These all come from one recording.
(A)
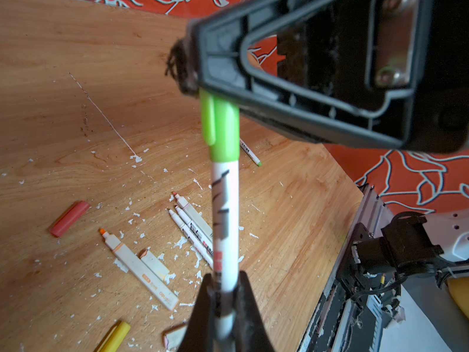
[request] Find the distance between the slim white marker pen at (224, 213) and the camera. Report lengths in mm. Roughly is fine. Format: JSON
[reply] {"result_mm": 75}
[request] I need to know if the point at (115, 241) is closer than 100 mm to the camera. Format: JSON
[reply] {"result": false}
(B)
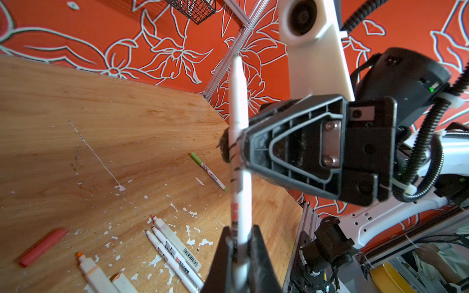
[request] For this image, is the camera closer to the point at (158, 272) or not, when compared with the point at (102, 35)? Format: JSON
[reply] {"result": true}
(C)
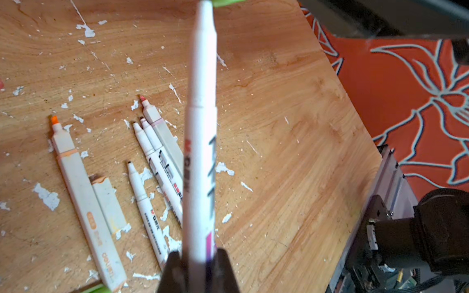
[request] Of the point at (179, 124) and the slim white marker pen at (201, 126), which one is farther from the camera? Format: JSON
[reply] {"result": "point at (179, 124)"}
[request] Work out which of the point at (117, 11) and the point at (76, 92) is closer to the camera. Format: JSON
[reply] {"result": "point at (76, 92)"}
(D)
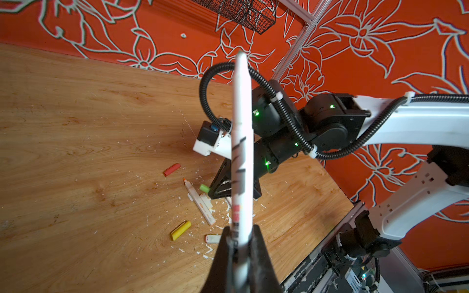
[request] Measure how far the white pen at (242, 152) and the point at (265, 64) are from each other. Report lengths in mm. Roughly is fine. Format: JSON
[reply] {"result_mm": 926}
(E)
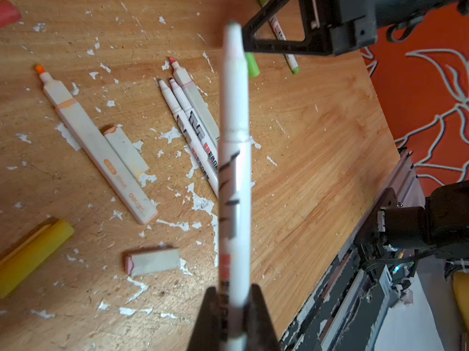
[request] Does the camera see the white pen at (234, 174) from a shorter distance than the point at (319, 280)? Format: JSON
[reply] {"result": true}
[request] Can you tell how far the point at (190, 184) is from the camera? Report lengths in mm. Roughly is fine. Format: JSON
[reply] {"result_mm": 219}
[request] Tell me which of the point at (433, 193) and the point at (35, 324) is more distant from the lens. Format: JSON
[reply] {"result": "point at (433, 193)"}
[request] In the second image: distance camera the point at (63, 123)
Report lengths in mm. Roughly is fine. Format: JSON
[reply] {"result_mm": 318}
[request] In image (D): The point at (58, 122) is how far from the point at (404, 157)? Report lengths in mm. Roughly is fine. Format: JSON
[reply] {"result_mm": 1037}
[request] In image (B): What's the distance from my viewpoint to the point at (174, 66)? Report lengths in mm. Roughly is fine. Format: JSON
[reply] {"result_mm": 680}
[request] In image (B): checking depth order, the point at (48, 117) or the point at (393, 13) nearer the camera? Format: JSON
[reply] {"result": "point at (48, 117)"}
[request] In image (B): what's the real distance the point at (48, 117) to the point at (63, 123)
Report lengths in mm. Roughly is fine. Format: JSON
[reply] {"result_mm": 21}
